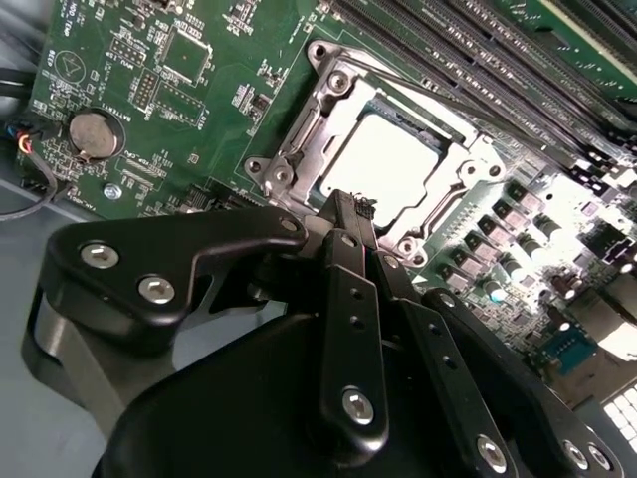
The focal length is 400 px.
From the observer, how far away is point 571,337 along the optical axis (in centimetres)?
22.1

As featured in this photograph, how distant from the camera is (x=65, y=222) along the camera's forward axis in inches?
7.14

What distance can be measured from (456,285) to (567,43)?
0.115m

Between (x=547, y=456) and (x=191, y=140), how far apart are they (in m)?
0.165

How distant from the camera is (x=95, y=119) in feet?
0.540

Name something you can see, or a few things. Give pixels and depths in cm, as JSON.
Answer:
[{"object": "cpu cover", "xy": [465, 171], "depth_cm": 17.4}, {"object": "coin battery", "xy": [93, 132], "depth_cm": 16.7}]

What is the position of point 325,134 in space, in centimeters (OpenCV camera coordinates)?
(0.4, -4.3, 16.6)

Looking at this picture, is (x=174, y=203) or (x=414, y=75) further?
(x=174, y=203)

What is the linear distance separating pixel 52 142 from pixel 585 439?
21.7 centimetres

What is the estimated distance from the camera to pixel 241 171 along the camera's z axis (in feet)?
0.595

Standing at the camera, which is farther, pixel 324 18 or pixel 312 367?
pixel 324 18

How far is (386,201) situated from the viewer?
180 millimetres

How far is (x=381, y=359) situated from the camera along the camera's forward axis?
76 millimetres

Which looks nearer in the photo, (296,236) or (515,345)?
(296,236)

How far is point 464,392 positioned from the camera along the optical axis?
76 mm

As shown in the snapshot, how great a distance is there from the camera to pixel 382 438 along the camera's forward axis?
6.1 cm

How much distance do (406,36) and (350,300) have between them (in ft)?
0.372

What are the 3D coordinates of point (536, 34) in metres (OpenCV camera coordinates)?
(0.083, -0.077, 0.148)
